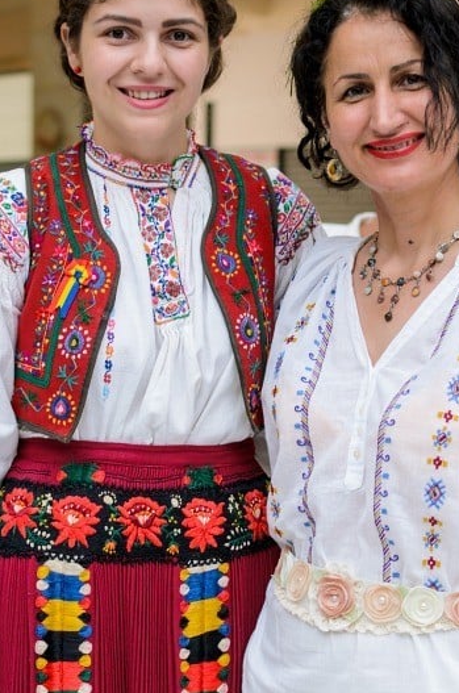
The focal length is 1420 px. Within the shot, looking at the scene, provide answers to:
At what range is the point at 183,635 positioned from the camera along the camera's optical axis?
1.79 m

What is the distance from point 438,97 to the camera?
1643mm

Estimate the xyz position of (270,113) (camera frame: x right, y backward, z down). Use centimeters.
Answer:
(52, -1845, -299)

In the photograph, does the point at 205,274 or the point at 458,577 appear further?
the point at 205,274

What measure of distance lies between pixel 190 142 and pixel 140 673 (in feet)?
2.34

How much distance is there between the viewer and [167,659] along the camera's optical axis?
178 cm

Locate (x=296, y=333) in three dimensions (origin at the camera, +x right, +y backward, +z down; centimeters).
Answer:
(8, -178, -2)

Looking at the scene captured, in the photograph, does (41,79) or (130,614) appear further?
(41,79)

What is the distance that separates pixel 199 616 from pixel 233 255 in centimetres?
48

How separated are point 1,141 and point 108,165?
658 cm

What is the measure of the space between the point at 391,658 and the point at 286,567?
0.20 m

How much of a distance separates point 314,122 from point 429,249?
0.27 metres

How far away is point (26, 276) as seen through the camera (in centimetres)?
180

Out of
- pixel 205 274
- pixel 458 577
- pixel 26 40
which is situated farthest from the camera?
pixel 26 40

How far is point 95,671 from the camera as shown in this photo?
5.79 feet

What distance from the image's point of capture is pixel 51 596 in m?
1.76

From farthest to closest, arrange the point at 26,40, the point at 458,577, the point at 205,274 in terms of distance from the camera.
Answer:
the point at 26,40 → the point at 205,274 → the point at 458,577

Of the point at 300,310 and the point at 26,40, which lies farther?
the point at 26,40

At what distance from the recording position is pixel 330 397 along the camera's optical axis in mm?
1656

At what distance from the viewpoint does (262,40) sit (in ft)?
59.6

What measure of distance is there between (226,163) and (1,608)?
2.24 feet

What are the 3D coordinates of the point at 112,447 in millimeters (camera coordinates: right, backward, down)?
(-147, -1782, 127)

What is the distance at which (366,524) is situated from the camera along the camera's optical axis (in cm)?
160
